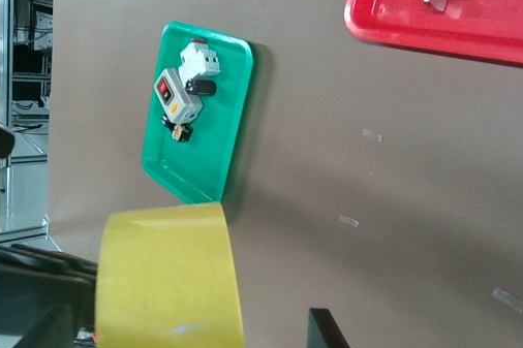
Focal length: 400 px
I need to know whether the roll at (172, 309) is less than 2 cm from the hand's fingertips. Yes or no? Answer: no
